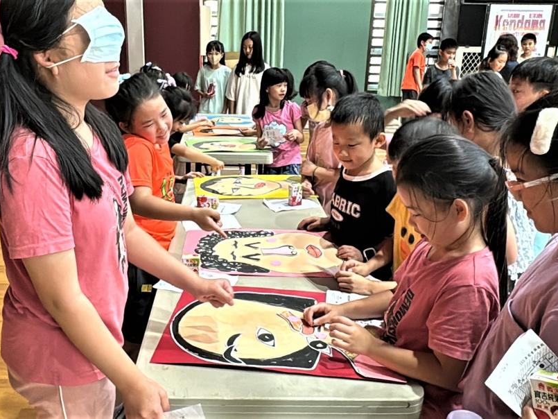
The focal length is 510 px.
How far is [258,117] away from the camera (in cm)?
365

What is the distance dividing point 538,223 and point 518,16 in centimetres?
790

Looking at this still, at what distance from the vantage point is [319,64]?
3047mm

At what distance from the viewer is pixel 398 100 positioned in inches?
317

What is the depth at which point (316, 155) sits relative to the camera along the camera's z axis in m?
2.85

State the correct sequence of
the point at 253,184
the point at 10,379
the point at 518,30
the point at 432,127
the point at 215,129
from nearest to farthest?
the point at 10,379 → the point at 432,127 → the point at 253,184 → the point at 215,129 → the point at 518,30

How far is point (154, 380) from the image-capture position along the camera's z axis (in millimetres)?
1030

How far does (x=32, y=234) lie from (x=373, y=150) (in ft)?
4.40

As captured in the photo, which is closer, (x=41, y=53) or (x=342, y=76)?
(x=41, y=53)

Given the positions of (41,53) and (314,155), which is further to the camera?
(314,155)

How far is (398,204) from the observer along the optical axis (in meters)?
1.67

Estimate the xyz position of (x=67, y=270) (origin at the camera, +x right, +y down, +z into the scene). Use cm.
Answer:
(-37, 11, 90)

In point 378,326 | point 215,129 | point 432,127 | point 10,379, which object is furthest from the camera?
point 215,129

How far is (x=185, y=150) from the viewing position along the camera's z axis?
3191 millimetres

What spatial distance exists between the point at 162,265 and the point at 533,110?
901mm

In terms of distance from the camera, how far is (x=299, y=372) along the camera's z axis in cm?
109

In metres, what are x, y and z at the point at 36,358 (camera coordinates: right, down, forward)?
(-0.47, 0.29, 1.00)

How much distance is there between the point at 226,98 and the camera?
17.8ft

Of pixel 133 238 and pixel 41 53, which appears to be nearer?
pixel 41 53

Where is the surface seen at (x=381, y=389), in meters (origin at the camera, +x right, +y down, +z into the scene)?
(0.21, 0.37, 1.05)

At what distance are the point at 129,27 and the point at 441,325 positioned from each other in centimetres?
526

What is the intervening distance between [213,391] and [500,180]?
2.51 ft

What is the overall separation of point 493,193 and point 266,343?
2.00 feet
